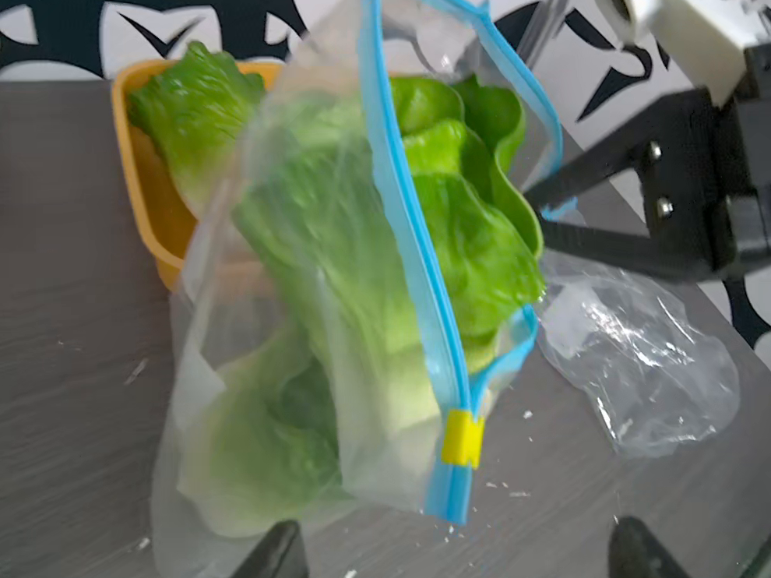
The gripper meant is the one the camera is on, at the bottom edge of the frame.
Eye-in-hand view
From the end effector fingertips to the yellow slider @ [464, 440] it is 4.1 cm.
